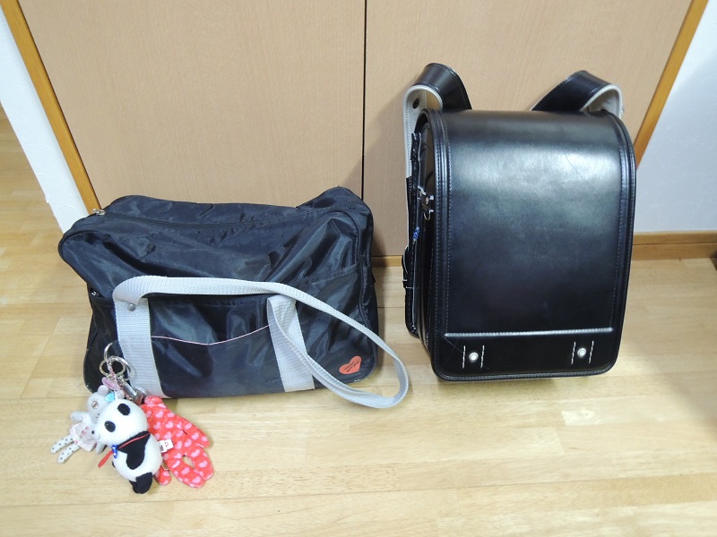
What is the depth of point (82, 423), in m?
0.623
